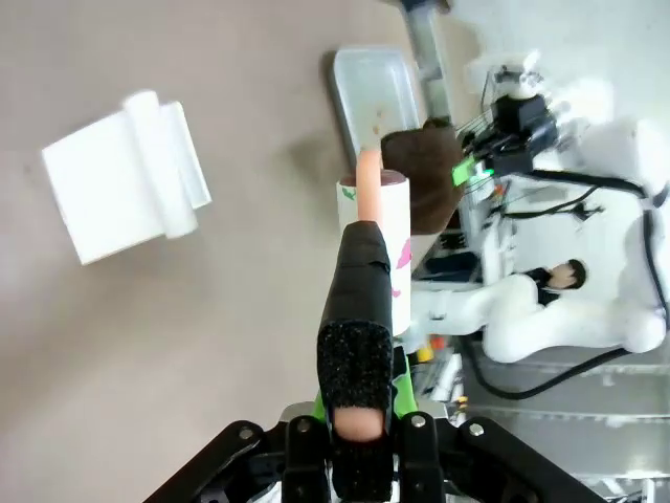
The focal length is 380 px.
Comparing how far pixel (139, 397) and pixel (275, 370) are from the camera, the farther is pixel (275, 370).
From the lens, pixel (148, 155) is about 0.239 meters away.
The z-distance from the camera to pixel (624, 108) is 2.410 meters.
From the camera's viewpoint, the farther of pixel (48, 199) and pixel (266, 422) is pixel (266, 422).
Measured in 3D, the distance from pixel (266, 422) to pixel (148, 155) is 0.361 meters.
